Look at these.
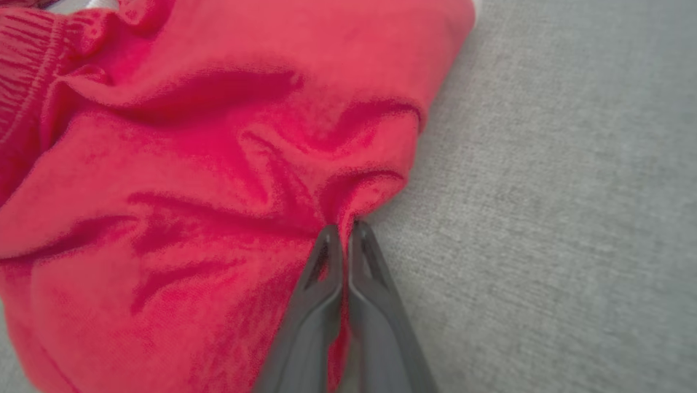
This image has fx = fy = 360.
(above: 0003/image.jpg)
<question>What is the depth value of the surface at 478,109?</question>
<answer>4.9 in</answer>
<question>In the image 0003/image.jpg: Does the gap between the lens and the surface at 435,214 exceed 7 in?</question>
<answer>No</answer>
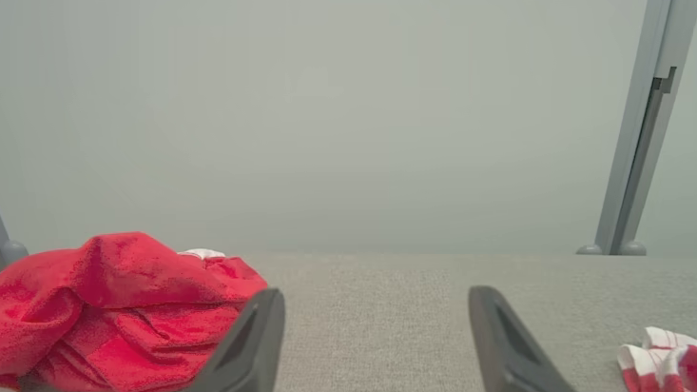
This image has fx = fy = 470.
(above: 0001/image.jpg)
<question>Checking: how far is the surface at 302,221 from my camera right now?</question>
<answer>28.7 in</answer>
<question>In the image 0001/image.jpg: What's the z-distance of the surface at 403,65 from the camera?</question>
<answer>25.3 in</answer>
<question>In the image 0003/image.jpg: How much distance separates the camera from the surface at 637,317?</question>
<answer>3.2 in</answer>
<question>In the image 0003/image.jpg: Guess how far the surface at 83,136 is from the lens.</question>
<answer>5.0 in</answer>
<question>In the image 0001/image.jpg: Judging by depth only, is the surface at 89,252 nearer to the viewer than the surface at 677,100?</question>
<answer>Yes</answer>
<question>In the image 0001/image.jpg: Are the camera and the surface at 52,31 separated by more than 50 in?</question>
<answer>No</answer>
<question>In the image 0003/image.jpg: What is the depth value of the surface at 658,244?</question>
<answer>3.4 in</answer>
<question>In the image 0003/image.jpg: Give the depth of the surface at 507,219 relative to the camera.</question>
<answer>4.0 in</answer>
